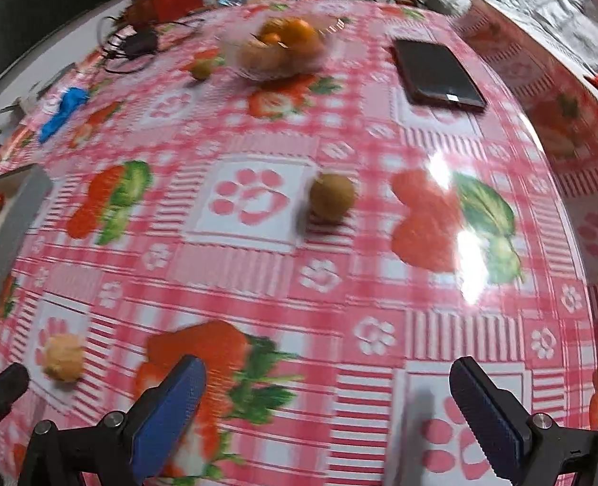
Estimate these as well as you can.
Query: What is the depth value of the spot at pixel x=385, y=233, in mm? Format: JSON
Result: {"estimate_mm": 154}
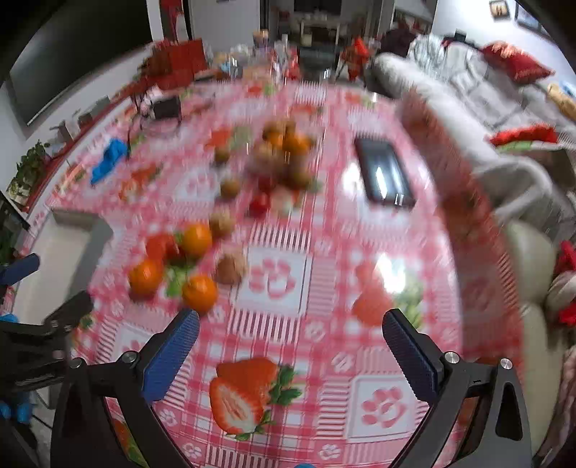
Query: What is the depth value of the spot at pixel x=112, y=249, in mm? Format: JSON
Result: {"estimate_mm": 231}
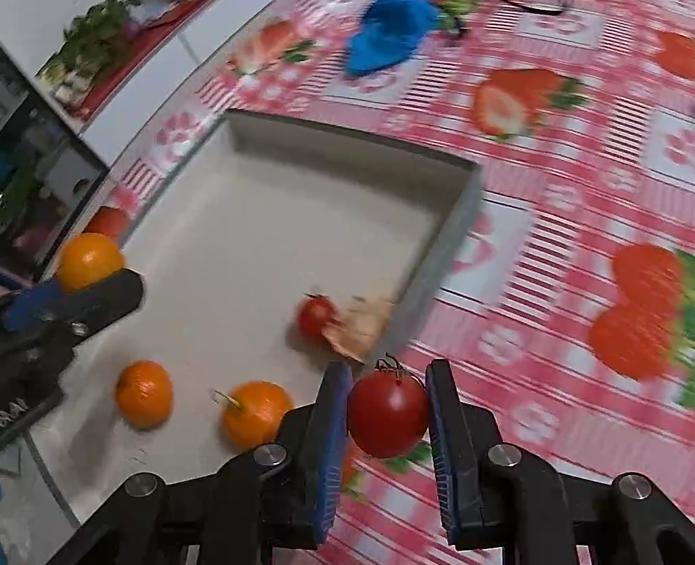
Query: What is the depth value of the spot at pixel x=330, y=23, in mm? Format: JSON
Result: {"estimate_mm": 381}
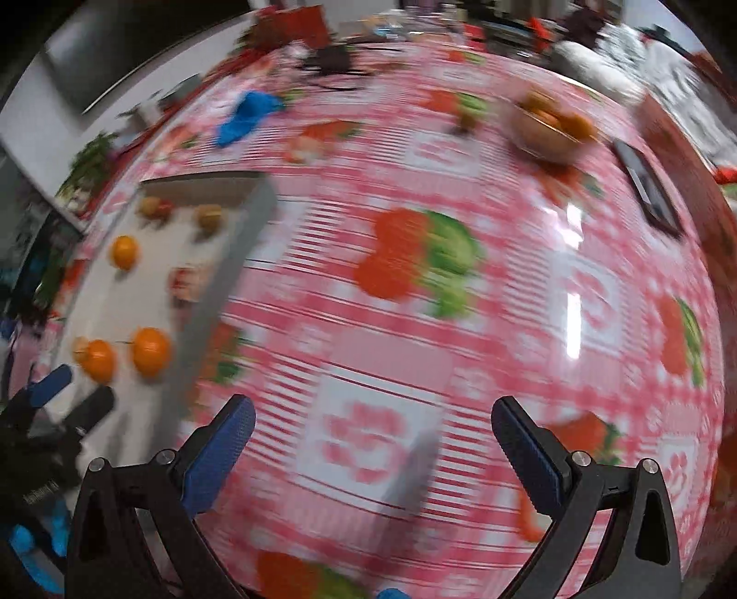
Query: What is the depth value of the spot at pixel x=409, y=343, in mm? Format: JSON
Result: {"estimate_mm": 160}
